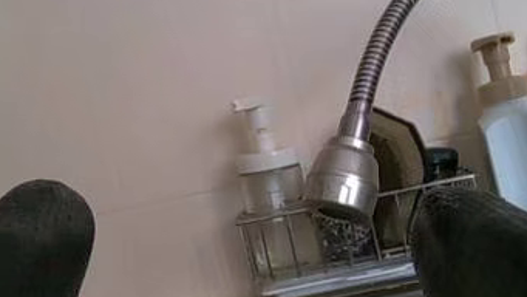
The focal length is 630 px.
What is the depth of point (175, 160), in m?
0.601
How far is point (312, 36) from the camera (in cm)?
58.1
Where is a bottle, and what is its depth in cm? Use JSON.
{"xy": [520, 126], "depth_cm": 48.9}
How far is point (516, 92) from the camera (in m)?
0.502
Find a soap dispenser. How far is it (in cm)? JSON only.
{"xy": [268, 167], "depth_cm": 53.3}
